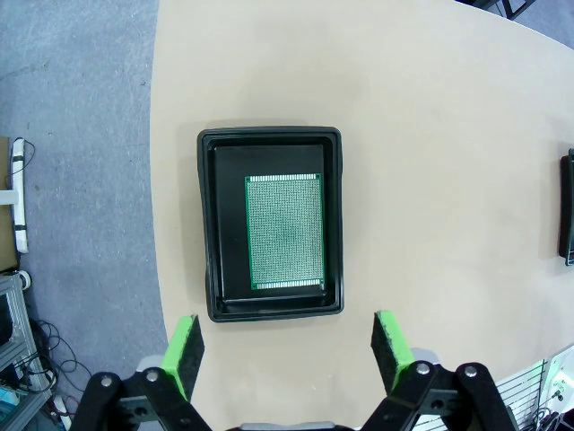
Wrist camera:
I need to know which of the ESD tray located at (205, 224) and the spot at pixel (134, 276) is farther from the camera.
The spot at pixel (134, 276).

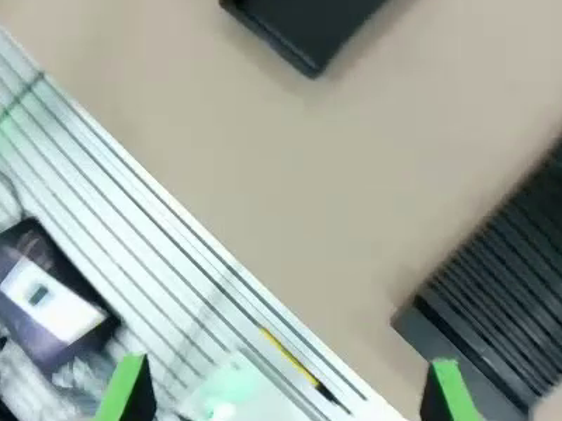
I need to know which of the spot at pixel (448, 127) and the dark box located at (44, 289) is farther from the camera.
The dark box located at (44, 289).

